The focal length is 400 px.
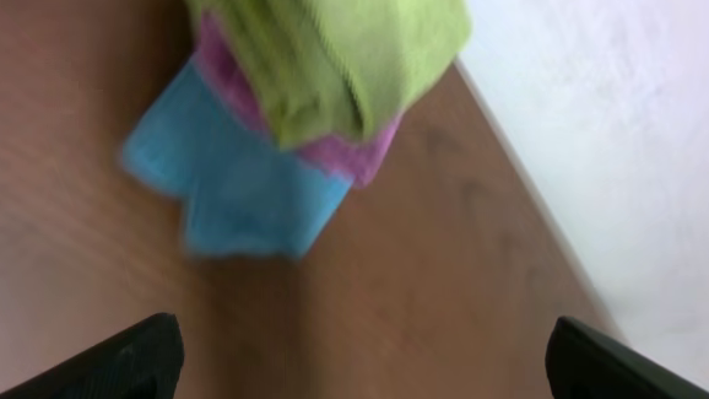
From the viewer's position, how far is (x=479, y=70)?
46.3 cm

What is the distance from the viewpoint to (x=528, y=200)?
572 mm

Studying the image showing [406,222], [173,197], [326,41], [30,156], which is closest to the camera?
[326,41]

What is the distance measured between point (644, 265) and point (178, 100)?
0.73 meters

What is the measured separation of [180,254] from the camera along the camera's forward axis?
25.1 cm

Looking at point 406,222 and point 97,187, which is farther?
point 406,222

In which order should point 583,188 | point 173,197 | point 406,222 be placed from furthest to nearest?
1. point 583,188
2. point 406,222
3. point 173,197

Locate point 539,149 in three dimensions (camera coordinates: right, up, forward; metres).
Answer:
(0.247, 0.067, 0.527)

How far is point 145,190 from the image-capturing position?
236 millimetres

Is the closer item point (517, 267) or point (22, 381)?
point (22, 381)

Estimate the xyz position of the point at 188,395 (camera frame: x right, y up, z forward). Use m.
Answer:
(-0.107, -0.126, 0.258)

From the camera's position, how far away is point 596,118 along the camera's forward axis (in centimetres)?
45.0

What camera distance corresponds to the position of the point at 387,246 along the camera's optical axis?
377mm

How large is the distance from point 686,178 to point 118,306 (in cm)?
58.8

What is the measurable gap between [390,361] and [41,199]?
1.020ft

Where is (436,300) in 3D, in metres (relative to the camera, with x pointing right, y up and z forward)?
(0.089, -0.109, 0.431)

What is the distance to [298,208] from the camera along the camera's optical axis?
26.2cm

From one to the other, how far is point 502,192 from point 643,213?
0.688 feet

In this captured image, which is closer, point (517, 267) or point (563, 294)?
point (517, 267)

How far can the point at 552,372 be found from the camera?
9.2 cm

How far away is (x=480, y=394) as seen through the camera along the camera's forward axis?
50.4 centimetres

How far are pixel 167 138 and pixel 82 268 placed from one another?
0.277ft

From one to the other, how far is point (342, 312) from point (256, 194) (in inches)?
5.88
